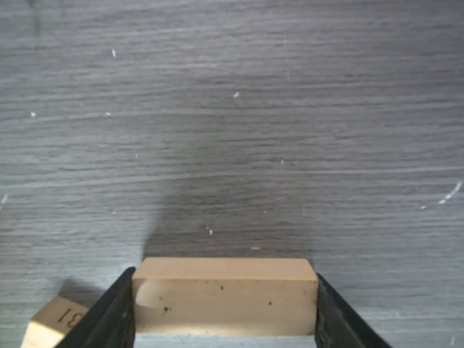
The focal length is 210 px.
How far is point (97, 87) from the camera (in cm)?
8.6
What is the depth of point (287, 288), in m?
0.080
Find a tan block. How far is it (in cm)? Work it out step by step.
Pixel: (195, 296)
Edge pixels: (134, 296), (316, 297)
Span in the image = sqrt((316 - 134)**2 + (297 - 296)**2) = 182 px
True span ~ 7.1 cm
Distance from the camera = focal length * true span / span in the image = 210 * 7.1 / 182 = 8.2 cm
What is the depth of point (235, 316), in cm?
8.1
